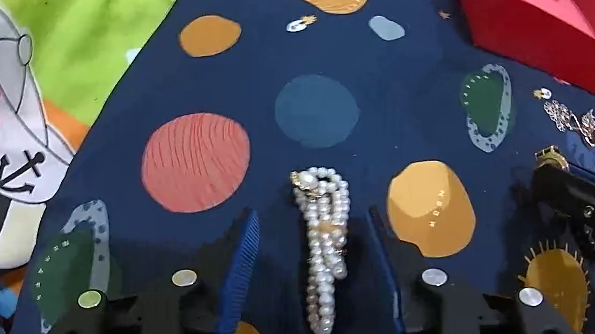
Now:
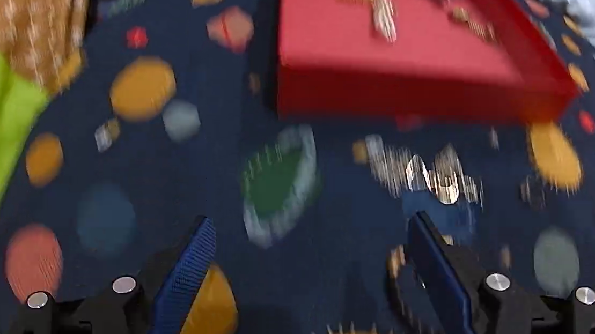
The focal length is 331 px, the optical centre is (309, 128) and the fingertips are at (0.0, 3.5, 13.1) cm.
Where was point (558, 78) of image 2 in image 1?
out of view
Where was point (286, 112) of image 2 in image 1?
[483, 43]
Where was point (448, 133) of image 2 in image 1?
[585, 99]
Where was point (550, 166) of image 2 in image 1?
out of view
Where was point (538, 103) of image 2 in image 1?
out of view
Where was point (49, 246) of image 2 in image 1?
[226, 136]
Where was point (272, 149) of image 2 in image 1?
[476, 72]
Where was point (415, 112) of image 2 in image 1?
[565, 75]
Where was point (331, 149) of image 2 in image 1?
[519, 85]
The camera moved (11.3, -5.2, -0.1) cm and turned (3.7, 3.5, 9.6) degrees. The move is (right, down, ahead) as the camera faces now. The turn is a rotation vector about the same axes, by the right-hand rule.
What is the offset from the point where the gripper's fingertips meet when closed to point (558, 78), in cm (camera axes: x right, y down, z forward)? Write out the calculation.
Match in image 1: out of view, so can't triangulate
Estimated depth ≈ 22.7 cm
Right of the camera ≈ 21.8 cm
Down from the camera ≈ -4.5 cm
Offset = (right, down, depth) − fingertips = (21.8, -4.5, 22.7) − (0.0, 3.5, 13.1) = (21.8, -8.0, 9.6) cm
Between the fingers? no
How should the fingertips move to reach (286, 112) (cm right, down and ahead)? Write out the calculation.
Match in image 1: (483, 43)
Lens distortion: too large to triangulate
Estimated depth ≈ 21.4 cm
Right of the camera = (x − centre x) × depth ÷ focal length = (286 − 309) × 21.4 ÷ 331 = -1.5 cm
Down from the camera = (y − centre y) × depth ÷ focal length = (112 − 128) × 21.4 ÷ 331 = -1.0 cm
Offset = (right, down, depth) − fingertips = (-1.5, -1.0, 21.4) − (0.0, 3.5, 13.1) = (-1.5, -4.5, 8.3) cm
Between the fingers? no
